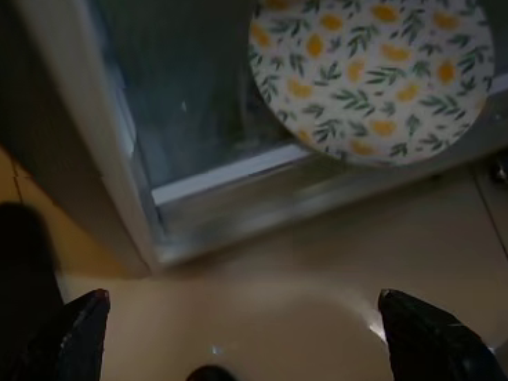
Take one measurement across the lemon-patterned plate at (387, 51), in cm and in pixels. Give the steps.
Physical size ≈ 14.5 cm
Opposite edges: (249, 51), (492, 51)
Size in pixels = 492 − 249 = 243 px
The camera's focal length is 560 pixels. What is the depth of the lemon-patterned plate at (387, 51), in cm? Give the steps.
Depth = focal length × physical size / size in pixels = 560 × 14.5 / 243 = 33.4 cm
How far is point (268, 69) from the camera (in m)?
0.324
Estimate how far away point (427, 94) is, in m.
0.328
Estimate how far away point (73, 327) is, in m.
0.088
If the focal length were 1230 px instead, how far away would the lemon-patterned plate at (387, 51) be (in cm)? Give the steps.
Depth = focal length × physical size / size in pixels = 1230 × 14.5 / 243 = 73.4 cm
